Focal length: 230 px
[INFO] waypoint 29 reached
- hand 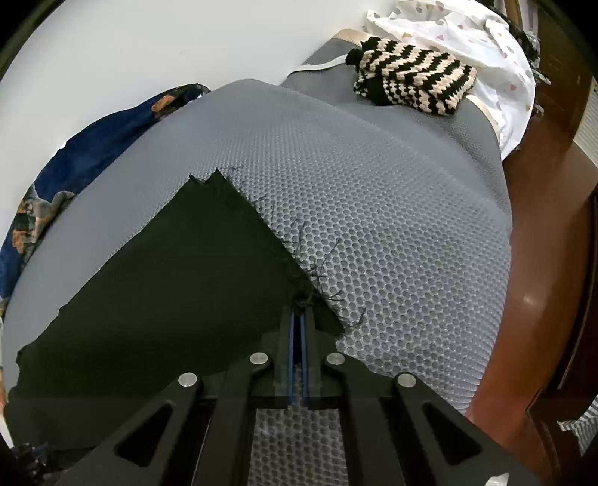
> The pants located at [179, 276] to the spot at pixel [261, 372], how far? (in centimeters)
11.0
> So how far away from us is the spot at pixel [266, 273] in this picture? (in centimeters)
14.2
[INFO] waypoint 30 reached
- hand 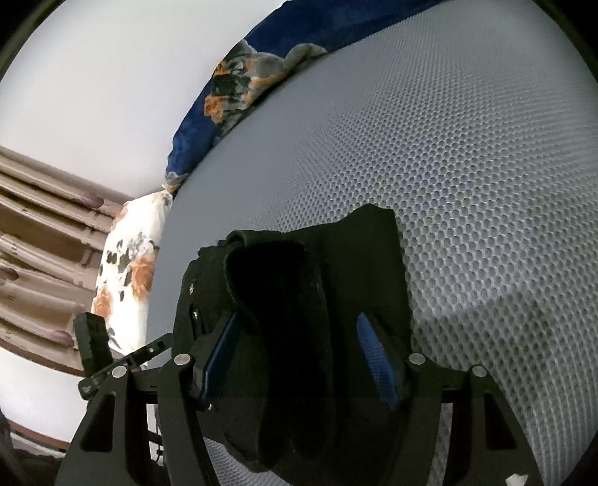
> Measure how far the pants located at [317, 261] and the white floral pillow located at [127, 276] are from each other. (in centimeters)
77.1
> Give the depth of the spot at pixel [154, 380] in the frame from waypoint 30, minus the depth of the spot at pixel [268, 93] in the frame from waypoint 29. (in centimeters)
-19.9
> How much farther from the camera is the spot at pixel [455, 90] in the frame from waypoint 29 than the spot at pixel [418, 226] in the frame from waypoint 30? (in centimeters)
12.0
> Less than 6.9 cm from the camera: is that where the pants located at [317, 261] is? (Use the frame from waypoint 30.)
Nope
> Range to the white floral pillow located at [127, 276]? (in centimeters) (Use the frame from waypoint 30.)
63.4
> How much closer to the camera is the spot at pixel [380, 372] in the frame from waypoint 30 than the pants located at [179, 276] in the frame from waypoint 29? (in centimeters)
7.4
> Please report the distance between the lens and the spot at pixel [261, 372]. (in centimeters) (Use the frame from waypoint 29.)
7.3
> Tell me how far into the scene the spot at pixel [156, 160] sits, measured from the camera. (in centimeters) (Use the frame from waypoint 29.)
24.0
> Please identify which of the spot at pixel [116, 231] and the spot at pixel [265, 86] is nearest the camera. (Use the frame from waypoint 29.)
spot at pixel [116, 231]
